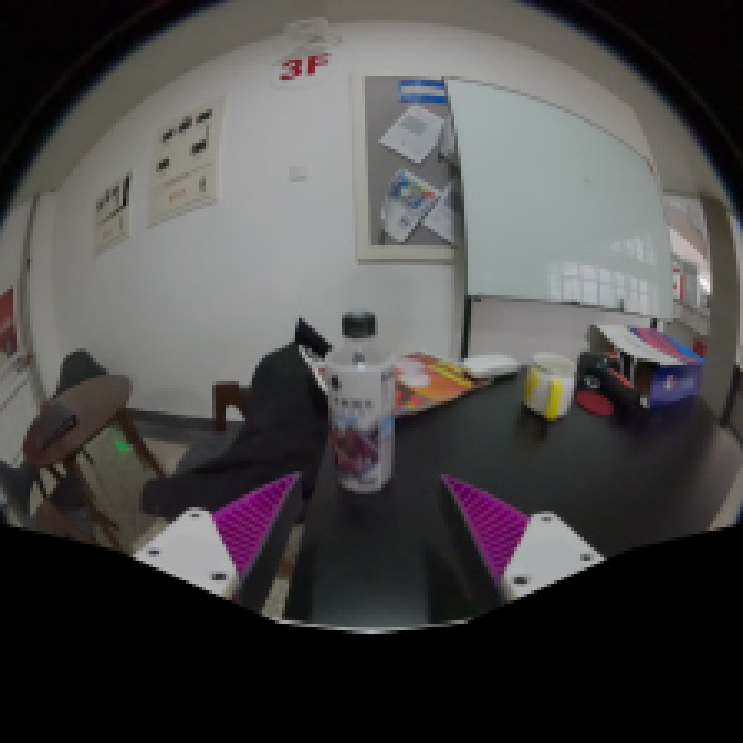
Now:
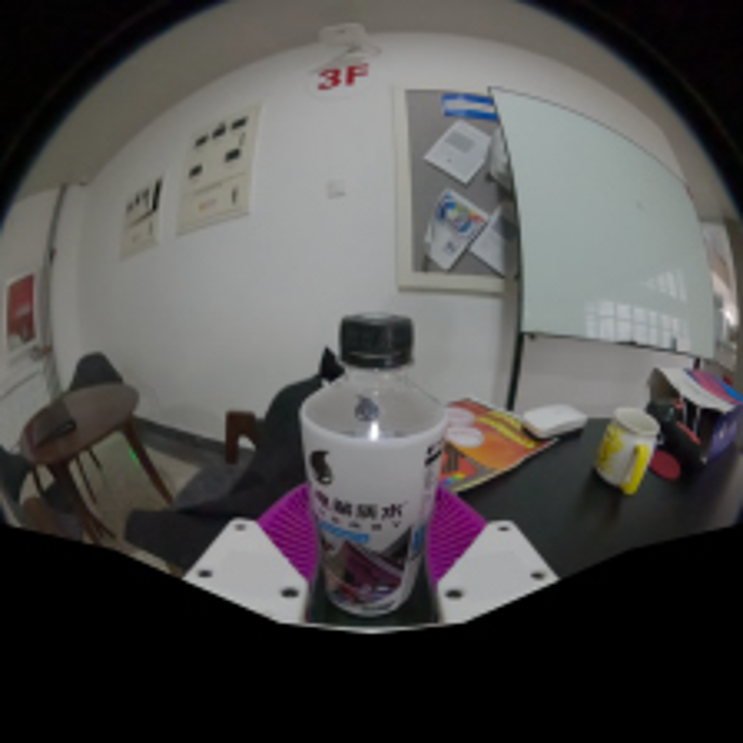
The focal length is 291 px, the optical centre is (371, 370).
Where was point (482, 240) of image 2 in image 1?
[434, 214]
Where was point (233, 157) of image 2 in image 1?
[200, 149]
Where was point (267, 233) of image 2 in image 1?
[234, 218]
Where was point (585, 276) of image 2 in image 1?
[526, 246]
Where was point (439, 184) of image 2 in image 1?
[393, 165]
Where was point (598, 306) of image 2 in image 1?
[544, 272]
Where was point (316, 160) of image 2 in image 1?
[279, 148]
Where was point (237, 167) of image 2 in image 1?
[203, 158]
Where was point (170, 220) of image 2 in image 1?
[141, 213]
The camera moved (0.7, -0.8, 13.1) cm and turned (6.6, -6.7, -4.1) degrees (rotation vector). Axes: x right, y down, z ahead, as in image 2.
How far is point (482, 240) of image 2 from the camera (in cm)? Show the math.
In image 1: (434, 214)
Lens distortion: too large to triangulate
Estimated depth ≈ 100.5 cm
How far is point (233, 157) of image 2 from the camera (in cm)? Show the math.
In image 1: (200, 149)
Lens distortion: too large to triangulate
Estimated depth ≈ 106.4 cm
